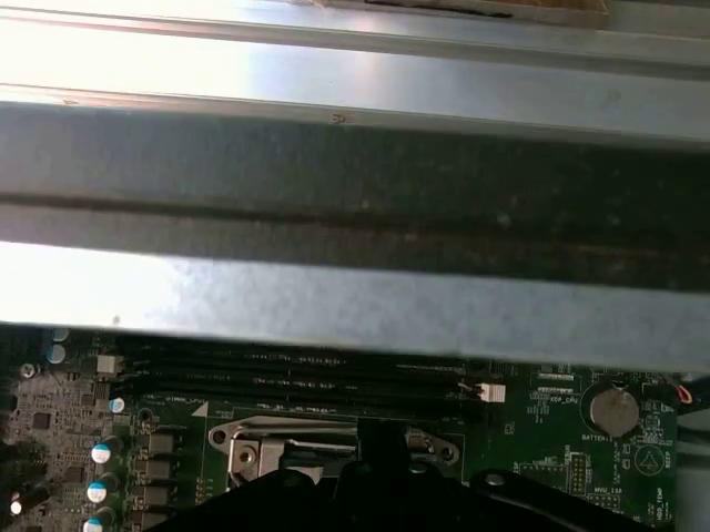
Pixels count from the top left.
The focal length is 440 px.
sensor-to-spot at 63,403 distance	18 cm.
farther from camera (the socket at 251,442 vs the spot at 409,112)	The spot at 409,112.
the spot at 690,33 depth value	22 cm.
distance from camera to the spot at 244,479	18 cm.
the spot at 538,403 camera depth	18 cm.
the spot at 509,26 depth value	22 cm.
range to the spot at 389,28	22 cm.
